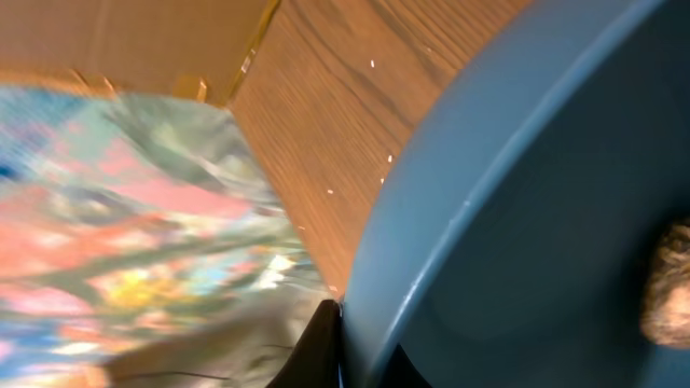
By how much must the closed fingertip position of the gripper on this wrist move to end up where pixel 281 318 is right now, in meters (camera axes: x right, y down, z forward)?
(-0.371, 0.668, 1.879)

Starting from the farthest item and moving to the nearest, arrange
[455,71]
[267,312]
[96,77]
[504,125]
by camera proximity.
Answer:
[267,312]
[96,77]
[455,71]
[504,125]

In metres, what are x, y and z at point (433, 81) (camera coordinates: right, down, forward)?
(0.077, -0.101, 0.313)

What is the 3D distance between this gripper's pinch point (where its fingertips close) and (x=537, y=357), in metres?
0.087

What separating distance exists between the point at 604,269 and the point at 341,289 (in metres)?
0.289

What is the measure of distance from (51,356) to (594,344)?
4.171 ft

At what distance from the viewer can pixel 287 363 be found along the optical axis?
0.061 metres

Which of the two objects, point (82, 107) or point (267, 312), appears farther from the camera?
point (267, 312)

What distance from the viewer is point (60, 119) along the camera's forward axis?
1.452 ft

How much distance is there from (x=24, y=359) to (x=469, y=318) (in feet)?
4.047

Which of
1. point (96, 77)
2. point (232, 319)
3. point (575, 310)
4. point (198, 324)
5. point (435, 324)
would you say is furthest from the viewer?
point (232, 319)

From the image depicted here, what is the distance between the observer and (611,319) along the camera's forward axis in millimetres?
147

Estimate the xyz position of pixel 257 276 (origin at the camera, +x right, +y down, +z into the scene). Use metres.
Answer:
(-0.323, 0.293, 1.247)

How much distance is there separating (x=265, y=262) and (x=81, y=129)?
0.789m

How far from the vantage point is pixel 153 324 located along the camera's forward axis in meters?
1.118

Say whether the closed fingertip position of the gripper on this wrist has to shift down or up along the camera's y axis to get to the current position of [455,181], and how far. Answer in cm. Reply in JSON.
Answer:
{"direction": "up", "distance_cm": 3.6}

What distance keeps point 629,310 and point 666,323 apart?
0.012m

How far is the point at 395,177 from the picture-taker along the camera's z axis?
79 mm

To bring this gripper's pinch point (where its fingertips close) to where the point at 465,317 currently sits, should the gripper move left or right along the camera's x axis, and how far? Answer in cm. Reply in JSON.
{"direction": "right", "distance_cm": 4.0}

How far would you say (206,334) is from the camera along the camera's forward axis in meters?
1.489

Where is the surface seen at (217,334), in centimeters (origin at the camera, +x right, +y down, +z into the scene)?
(-58.7, 63.1, 156.6)

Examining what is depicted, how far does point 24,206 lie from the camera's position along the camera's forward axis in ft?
1.698

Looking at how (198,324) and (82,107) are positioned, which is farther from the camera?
(198,324)

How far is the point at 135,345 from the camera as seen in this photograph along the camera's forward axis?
1.179 metres

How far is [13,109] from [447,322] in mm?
532

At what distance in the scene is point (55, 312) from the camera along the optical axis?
31.10 inches

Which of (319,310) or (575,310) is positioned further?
(575,310)
